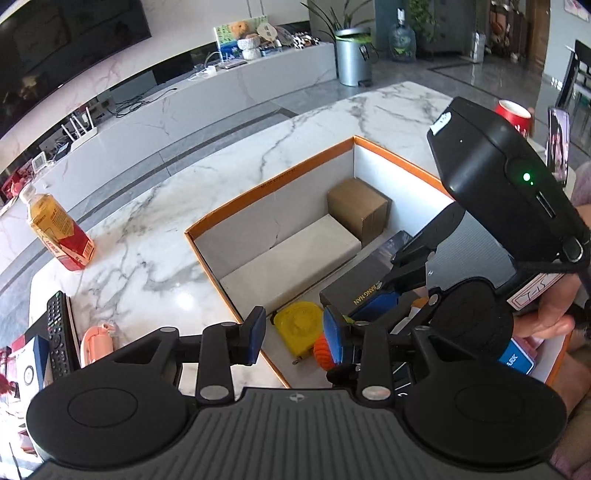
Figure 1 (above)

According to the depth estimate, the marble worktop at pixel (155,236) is 40.8 cm from the camera.
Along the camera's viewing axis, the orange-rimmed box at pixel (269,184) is 26.4 cm out.
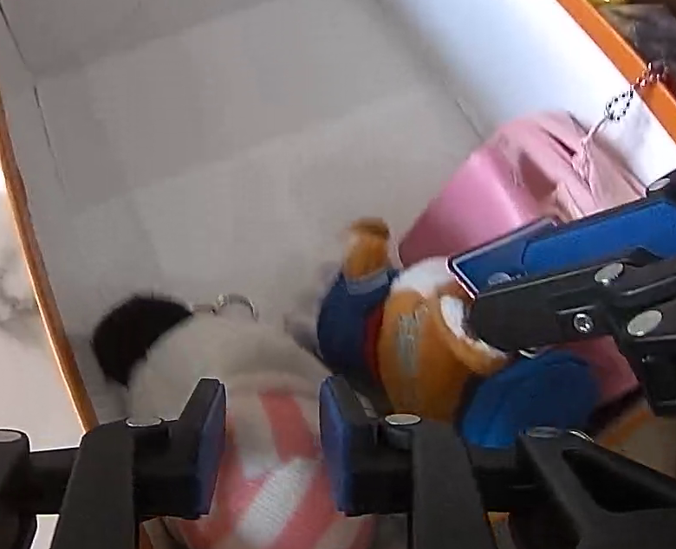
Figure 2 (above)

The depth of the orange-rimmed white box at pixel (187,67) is 33.7 cm.
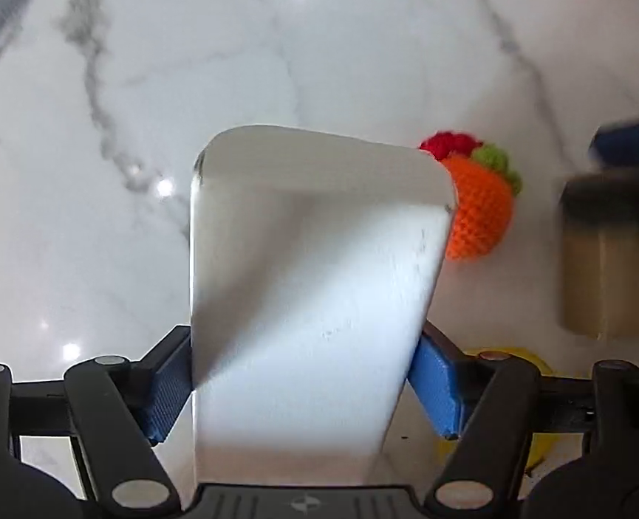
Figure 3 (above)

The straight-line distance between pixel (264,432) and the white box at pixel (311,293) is 4.6 cm.
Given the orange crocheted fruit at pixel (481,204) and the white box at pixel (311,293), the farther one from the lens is the orange crocheted fruit.
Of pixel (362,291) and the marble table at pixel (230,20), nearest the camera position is pixel (362,291).
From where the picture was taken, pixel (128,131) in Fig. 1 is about 127.7 cm away.
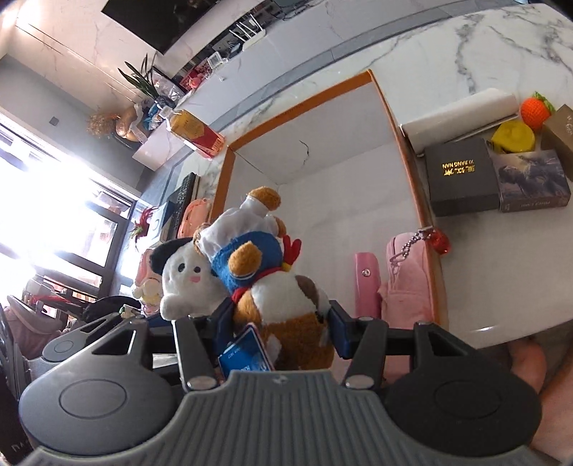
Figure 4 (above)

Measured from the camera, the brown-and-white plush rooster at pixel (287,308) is 10.9 cm away.
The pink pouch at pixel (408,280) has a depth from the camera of 16.8 cm.
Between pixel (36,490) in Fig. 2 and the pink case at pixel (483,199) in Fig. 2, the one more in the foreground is pixel (36,490) in Fig. 2.
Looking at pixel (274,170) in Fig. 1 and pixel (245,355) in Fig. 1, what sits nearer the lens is pixel (245,355) in Fig. 1.
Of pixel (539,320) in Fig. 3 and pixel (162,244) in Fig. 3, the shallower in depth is pixel (539,320) in Fig. 3.
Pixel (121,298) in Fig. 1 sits 33.9 cm from the camera.
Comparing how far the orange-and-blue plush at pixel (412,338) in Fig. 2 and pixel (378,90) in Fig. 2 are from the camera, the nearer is the orange-and-blue plush at pixel (412,338) in Fig. 2.
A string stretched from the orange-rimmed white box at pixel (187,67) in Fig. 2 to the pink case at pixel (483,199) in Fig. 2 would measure 19.1 cm.
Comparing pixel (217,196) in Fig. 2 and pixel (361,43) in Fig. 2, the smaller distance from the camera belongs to pixel (217,196) in Fig. 2.
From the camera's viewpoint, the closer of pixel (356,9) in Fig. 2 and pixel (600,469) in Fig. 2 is pixel (600,469) in Fig. 2.
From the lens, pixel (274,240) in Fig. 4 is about 13.9 cm away.
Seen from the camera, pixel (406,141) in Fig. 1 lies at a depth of 48.4 cm.
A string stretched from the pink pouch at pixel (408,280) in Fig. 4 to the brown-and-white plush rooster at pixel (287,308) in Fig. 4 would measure 10.3 cm.
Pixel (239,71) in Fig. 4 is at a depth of 156.0 cm.
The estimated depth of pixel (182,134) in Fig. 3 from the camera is 29.3 cm.
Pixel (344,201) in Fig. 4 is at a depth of 33.6 cm.
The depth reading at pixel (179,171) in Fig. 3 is 28.7 cm.
